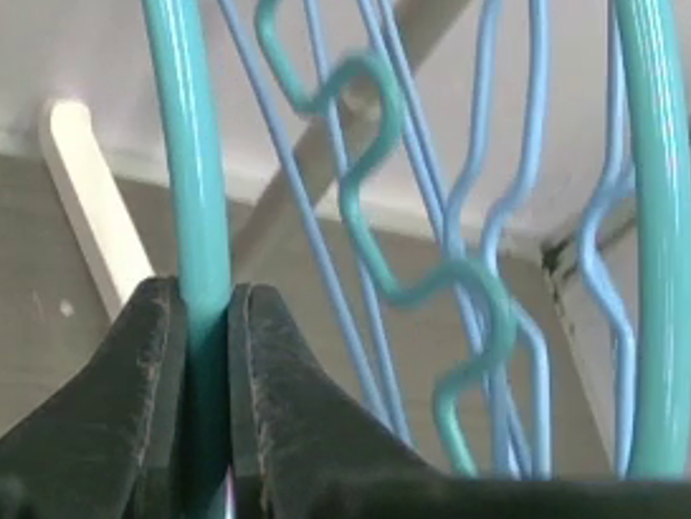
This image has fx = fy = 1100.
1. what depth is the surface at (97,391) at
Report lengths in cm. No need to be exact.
10 centimetres
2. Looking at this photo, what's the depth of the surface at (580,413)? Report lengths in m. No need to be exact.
0.81 metres
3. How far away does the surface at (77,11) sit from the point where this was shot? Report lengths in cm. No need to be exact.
62 centimetres
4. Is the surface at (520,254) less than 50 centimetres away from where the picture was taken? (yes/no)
no
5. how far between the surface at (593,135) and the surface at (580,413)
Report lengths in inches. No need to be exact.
8 inches
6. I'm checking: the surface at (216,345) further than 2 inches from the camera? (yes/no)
yes
